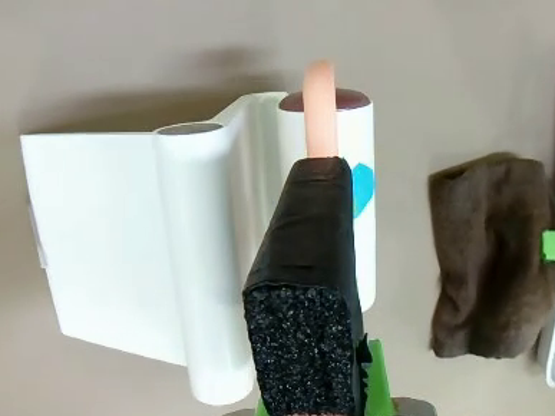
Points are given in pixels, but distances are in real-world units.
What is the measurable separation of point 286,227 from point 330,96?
0.06m

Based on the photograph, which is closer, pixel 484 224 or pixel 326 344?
pixel 326 344

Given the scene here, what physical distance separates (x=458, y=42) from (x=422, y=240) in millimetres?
146

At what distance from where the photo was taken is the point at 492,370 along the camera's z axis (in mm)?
471

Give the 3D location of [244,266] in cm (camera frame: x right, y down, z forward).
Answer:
(-1.2, 2.2, 19.3)

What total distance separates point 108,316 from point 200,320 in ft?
0.21

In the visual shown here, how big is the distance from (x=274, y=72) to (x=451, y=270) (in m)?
0.21

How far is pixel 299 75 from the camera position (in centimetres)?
28.4

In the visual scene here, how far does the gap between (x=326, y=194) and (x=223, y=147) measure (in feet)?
0.15

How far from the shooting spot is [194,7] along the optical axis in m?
0.24

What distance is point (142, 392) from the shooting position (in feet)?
0.92

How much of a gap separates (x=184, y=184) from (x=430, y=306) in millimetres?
283

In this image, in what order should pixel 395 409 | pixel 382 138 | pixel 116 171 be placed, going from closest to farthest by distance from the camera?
pixel 395 409 < pixel 116 171 < pixel 382 138

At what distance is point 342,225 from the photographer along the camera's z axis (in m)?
0.12

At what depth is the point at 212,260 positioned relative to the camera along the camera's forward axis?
0.18m

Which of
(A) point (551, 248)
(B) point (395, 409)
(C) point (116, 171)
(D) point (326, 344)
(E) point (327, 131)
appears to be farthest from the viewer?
(A) point (551, 248)

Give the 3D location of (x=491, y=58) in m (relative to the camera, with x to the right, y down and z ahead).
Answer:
(0.160, -0.116, 0.360)

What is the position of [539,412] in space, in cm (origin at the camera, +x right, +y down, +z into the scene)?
(34.0, 26.2, 57.5)

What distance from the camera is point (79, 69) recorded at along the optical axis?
0.23m

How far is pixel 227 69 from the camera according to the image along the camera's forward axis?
0.859 ft

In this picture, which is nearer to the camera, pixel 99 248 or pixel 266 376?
pixel 266 376

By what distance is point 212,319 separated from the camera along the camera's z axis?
18.4cm

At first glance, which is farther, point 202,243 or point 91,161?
point 91,161
